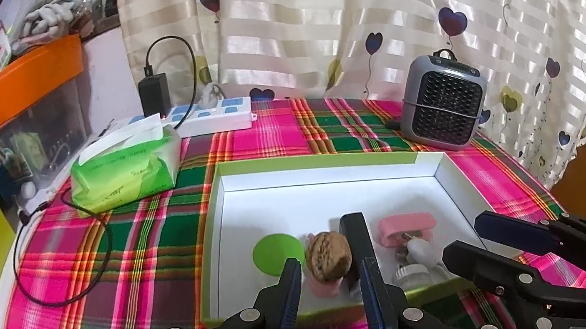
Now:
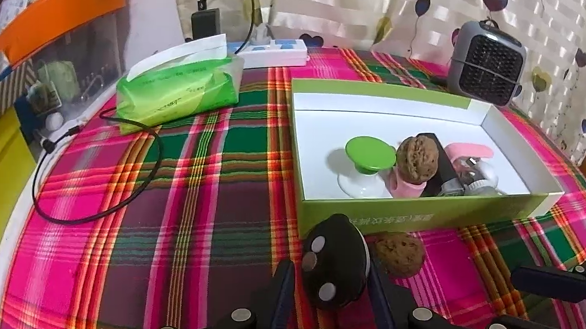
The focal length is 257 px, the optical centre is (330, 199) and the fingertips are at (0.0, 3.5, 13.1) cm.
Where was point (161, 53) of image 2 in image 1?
[106, 137]
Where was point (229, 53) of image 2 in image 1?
[166, 131]
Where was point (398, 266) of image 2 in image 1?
out of view
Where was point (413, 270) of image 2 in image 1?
out of view
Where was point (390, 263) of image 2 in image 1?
out of view
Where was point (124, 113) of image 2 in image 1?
[78, 200]
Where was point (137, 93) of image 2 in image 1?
[89, 177]
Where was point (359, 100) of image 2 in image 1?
[293, 174]
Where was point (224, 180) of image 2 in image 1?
[159, 277]
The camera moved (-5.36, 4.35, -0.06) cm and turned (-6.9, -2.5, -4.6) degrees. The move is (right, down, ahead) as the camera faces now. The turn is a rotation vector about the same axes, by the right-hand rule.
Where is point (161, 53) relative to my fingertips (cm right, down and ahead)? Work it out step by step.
Match in image 1: (106, 137)
Lens distortion: too large to triangulate
Estimated depth ≈ 18.8 cm
Right of the camera ≈ -17.3 cm
Down from the camera ≈ -15.0 cm
From the fingertips = (right, down, depth) − fingertips = (-17.3, -15.0, 18.8) − (0.0, 3.5, 13.1) = (-17.3, -18.5, 5.7) cm
If I closed now, would that point be between the fingertips? no
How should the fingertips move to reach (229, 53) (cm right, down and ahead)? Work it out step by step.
Match in image 1: (166, 131)
Lens distortion: too large to triangulate
Estimated depth ≈ 24.1 cm
Right of the camera ≈ -11.5 cm
Down from the camera ≈ -16.6 cm
From the fingertips = (right, down, depth) − fingertips = (-11.5, -16.6, 24.1) − (0.0, 3.5, 13.1) = (-11.5, -20.1, 11.0) cm
If I closed now, would that point be between the fingertips? no
